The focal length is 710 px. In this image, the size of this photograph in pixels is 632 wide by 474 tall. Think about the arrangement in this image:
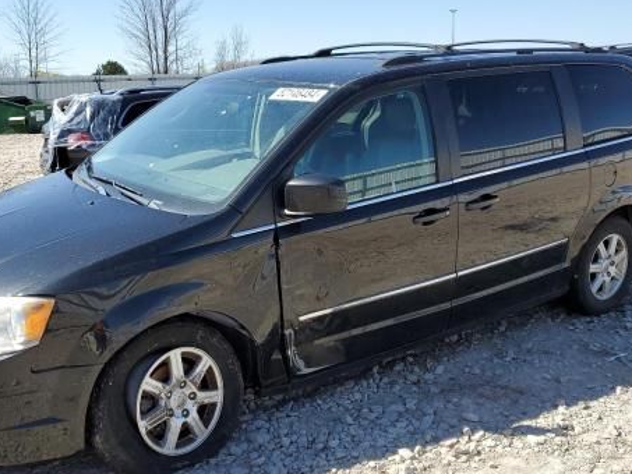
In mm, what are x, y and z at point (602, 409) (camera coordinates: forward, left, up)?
(3686, -1466, -886)

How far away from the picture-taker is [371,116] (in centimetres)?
361

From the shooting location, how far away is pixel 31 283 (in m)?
2.73

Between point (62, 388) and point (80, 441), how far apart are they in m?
0.27

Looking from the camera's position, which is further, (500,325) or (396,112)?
(500,325)

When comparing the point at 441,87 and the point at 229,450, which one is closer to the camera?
the point at 229,450

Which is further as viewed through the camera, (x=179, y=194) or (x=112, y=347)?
(x=179, y=194)

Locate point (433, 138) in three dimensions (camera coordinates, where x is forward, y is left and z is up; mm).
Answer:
(3804, -621, 523)

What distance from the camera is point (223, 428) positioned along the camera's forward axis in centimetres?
317

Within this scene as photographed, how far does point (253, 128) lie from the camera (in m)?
3.64

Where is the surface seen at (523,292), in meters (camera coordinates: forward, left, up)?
(4.38, -1.27, -0.34)

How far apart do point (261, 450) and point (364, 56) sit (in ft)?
7.78

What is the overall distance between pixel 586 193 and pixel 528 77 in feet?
2.75

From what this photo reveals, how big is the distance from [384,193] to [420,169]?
0.28 meters

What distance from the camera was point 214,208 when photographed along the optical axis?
3.16m

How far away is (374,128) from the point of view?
11.9ft

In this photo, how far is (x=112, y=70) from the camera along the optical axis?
148 ft

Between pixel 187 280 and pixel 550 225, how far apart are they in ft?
8.05

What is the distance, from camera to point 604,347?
14.5 feet

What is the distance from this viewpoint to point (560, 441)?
3.38 metres

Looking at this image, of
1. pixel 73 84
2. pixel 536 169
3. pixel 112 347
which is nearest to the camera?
pixel 112 347

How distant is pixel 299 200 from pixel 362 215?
1.50 feet

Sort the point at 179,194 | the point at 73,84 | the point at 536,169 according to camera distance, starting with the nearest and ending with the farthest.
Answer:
the point at 179,194 < the point at 536,169 < the point at 73,84
